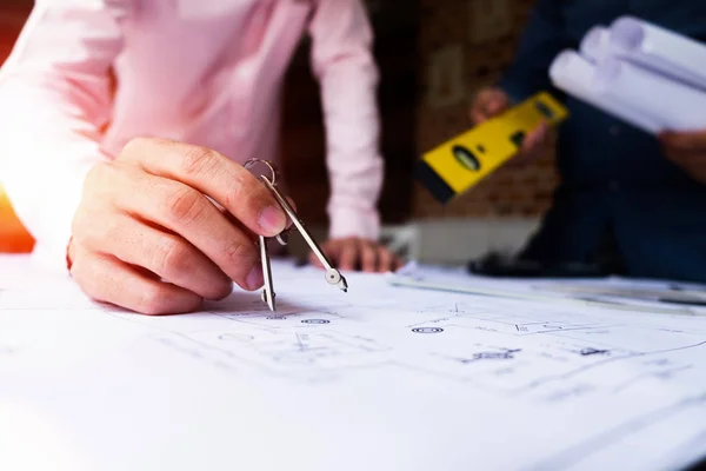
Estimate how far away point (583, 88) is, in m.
0.78
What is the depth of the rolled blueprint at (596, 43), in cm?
73.8
